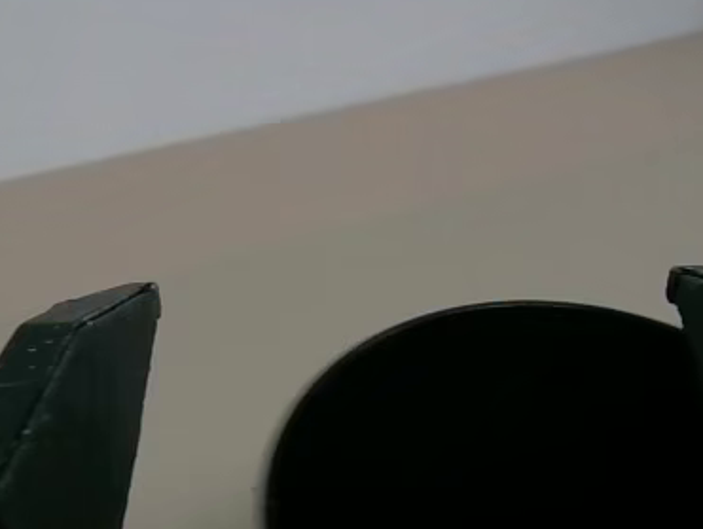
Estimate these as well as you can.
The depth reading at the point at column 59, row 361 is 7.1 cm.
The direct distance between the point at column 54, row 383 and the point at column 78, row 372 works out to 0.5 cm.
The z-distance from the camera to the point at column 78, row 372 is 7.3 cm.
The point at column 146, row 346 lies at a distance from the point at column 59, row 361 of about 2.9 cm.
